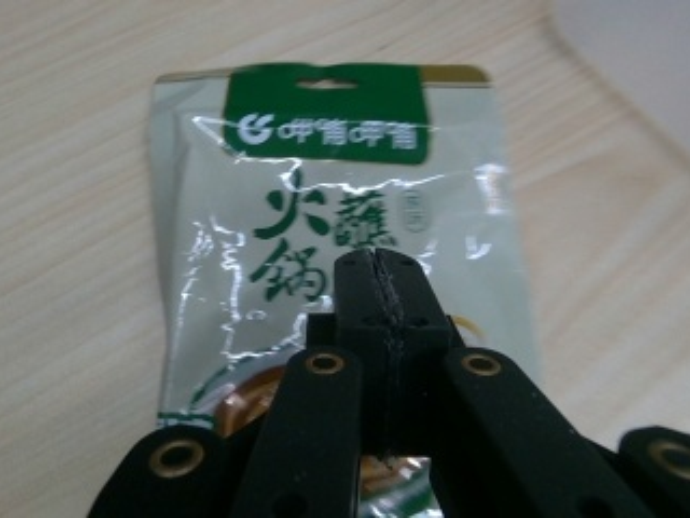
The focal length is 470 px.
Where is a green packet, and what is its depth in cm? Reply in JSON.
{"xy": [320, 160], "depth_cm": 16.1}
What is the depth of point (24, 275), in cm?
15.9
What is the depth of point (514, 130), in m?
0.18
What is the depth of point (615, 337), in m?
0.15
